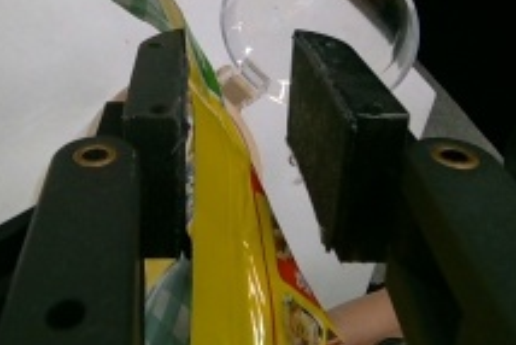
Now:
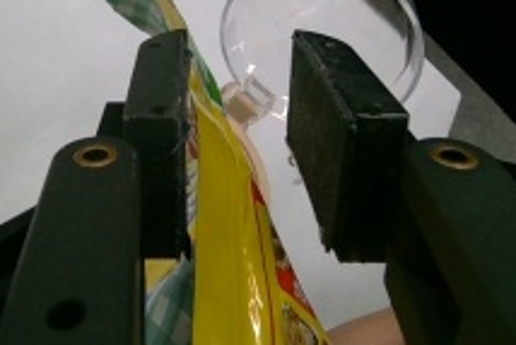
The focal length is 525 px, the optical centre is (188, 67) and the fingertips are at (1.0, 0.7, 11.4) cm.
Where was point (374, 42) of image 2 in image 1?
[371, 27]
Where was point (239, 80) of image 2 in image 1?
[236, 62]
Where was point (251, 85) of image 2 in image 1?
[248, 68]
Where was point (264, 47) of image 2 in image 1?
[262, 31]
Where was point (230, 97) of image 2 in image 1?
[225, 79]
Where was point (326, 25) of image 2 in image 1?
[324, 12]
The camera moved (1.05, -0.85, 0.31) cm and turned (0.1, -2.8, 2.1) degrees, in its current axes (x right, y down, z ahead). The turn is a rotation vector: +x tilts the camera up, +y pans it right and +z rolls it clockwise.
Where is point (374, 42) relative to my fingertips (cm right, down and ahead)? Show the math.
In image 1: (371, 27)
Lens distortion: small
Corrected for the turn = (371, 27) rotated by (-0.1, 2.8, -2.1) degrees = (399, 20)
Shift in x = 399 - 374 = 25 px
Pixels from centre = 399 - 188 = 211 px
Depth = (focal length * move right - pixels from centre * move ahead) / shift = (525 * 1.05 - 211 * 0.31) / 25 = (551.25 - 65.41) / 25 = 485.84 / 25 = 19.4 cm
Right of the camera = (x - centre x) * depth / focal length = (374 - 188) * 19.4 / 525 = 6.9 cm
Down from the camera = (y - centre y) * depth / focal length = (42 - 67) * 19.4 / 525 = -0.9 cm
Offset = (right, down, depth) - fingertips = (6.9, -0.9, 19.4) - (1.0, 0.7, 11.4) = (5.9, -1.6, 8.0) cm
Would closing now pinch that exact spot? no
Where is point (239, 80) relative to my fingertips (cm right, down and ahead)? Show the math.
In image 1: (236, 62)
Lens distortion: small
Corrected for the turn = (236, 62) rotated by (-0.1, 2.8, -2.1) degrees = (262, 61)
Shift in x = 262 - 239 = 23 px
Pixels from centre = 262 - 188 = 74 px
Depth = (focal length * move right - pixels from centre * move ahead) / shift = (525 * 1.05 - 74 * 0.31) / 23 = (551.25 - 22.94) / 23 = 528.31 / 23 = 23.0 cm
Right of the camera = (x - centre x) * depth / focal length = (239 - 188) * 23.0 / 525 = 2.2 cm
Down from the camera = (y - centre y) * depth / focal length = (80 - 67) * 23.0 / 525 = 0.6 cm
Offset = (right, down, depth) - fingertips = (2.2, 0.6, 23.0) - (1.0, 0.7, 11.4) = (1.2, -0.1, 11.6) cm
Would closing now pinch that exact spot? no
